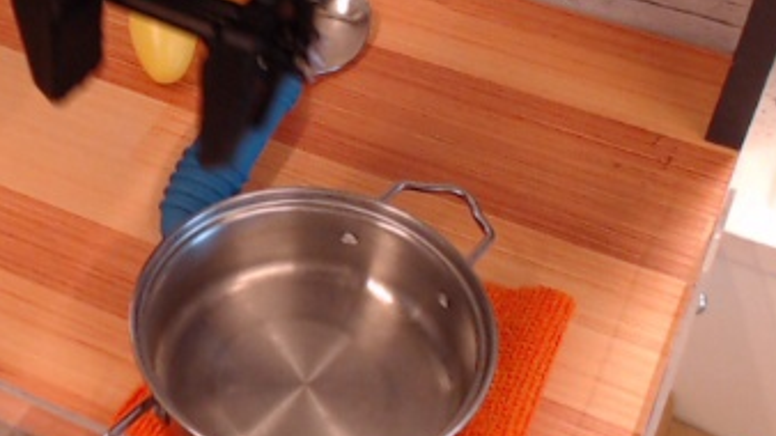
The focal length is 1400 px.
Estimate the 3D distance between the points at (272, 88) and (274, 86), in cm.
0.1
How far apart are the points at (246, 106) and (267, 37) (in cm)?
2.2
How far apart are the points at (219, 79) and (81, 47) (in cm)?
6.1
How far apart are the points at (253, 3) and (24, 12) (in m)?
0.072
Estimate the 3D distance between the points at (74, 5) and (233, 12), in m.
0.057
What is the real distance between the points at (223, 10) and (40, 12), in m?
0.055
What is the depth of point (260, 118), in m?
0.406
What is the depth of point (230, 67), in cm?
36.8
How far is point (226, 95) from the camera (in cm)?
37.5
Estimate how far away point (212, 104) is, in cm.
38.0
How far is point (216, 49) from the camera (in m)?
0.367
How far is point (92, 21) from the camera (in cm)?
41.8
